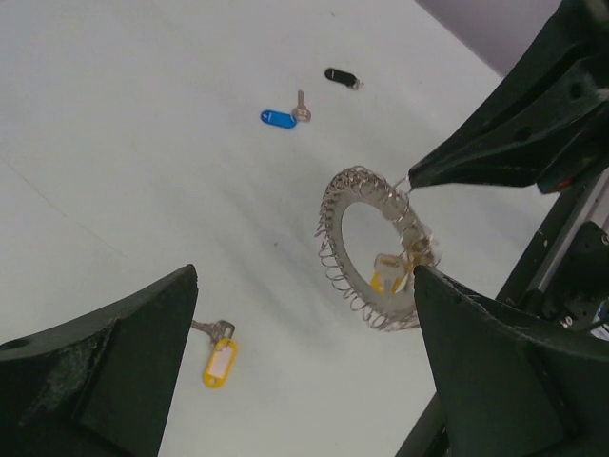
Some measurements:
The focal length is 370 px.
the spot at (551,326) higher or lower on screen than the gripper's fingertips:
lower
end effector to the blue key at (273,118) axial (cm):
34.6
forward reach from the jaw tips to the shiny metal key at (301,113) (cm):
36.7
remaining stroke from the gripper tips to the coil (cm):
13.8
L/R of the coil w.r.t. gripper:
right
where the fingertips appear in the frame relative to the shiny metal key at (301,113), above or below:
below
